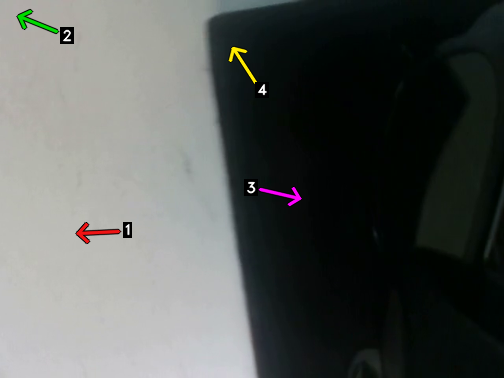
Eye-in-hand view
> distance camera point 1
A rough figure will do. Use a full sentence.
Point 1 is at a depth of 8 inches.
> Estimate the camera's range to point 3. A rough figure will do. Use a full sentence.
From the lens, point 3 is about 7 inches away.
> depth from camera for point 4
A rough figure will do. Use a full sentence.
The camera depth at point 4 is 7 inches.
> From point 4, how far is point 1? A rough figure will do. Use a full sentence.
The vector from point 4 to point 1 has a length of 4 inches.
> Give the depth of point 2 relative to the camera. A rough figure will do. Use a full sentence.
From the lens, point 2 is about 7 inches away.
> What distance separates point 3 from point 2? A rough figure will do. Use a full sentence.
Point 3 and point 2 sit about 5 inches from each other.
